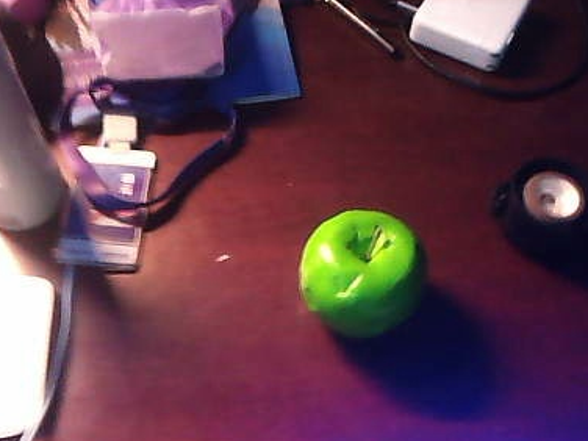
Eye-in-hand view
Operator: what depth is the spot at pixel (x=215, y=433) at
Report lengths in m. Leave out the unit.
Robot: 0.447
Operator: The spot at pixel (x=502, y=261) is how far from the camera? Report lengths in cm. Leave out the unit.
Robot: 51.8
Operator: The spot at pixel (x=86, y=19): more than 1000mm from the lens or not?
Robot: No.
